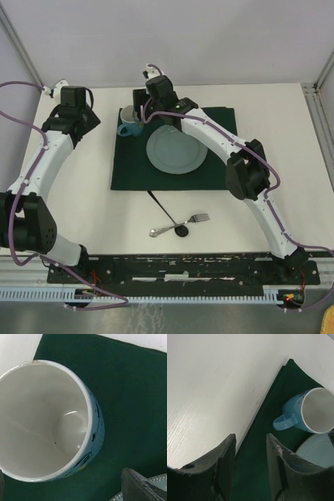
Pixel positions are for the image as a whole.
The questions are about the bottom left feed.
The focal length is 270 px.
Report the point-to-point distance between the mug at x=40, y=420 and the spot at pixel x=14, y=405. [centimetres] They're about 4.4cm apart.
Report the point-to-point distance between the spot at pixel x=128, y=492 and the spot at pixel x=98, y=385. [centimetres] They're about 16.1cm apart.
Report the point-to-point distance between the spot at pixel x=97, y=479 and the spot at pixel x=105, y=386. [centimetres] They're about 9.2cm apart.
